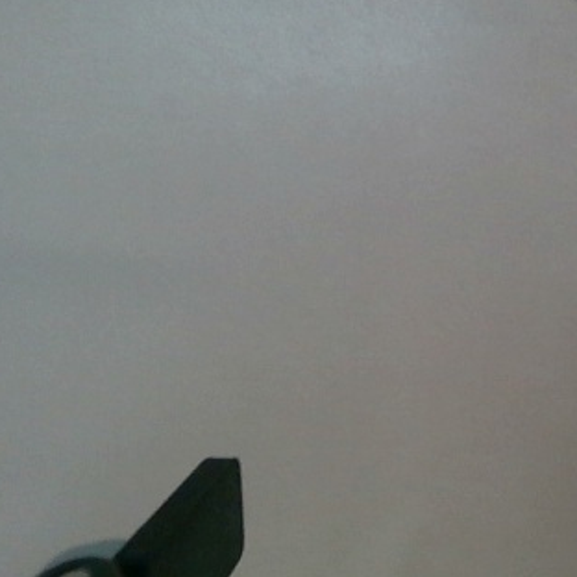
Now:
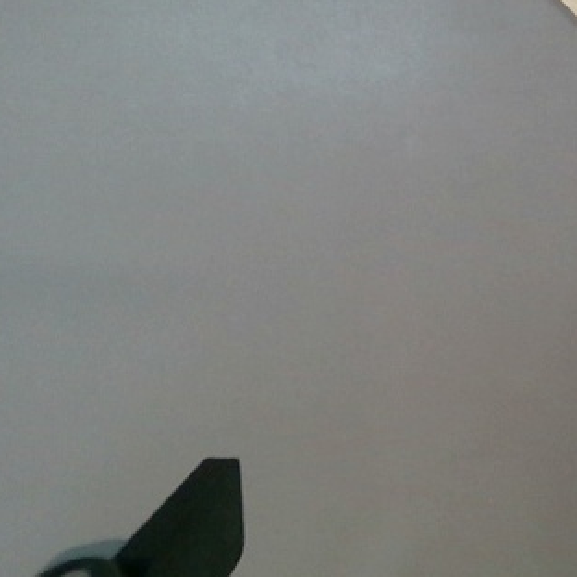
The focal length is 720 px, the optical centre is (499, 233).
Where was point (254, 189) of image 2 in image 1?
[263, 178]
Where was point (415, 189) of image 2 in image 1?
[426, 181]
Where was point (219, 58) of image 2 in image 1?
[230, 45]
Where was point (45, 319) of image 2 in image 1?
[51, 305]
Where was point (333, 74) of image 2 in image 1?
[346, 63]
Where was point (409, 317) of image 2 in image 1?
[418, 310]
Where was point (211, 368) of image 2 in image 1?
[218, 358]
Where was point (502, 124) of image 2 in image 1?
[516, 117]
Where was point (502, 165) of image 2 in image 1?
[515, 158]
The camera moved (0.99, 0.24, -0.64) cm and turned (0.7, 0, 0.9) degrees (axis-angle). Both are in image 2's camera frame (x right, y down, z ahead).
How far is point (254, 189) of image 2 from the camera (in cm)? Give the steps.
Same point in image 1: (263, 178)
Lens distortion: small
Corrected for the turn = (263, 178) rotated by (-0.7, 0, -0.9) degrees = (262, 191)
Parallax in x = 262 − 254 = 8 px, too small to triangulate
Estimated depth ≈ 61.8 cm
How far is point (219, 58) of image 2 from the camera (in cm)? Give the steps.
Same point in image 1: (230, 45)
Lens distortion: small
Corrected for the turn = (230, 45) rotated by (-0.7, 0, -0.9) degrees = (228, 59)
Parallax in x = 228 − 219 = 9 px, too small to triangulate
Estimated depth ≈ 60.0 cm
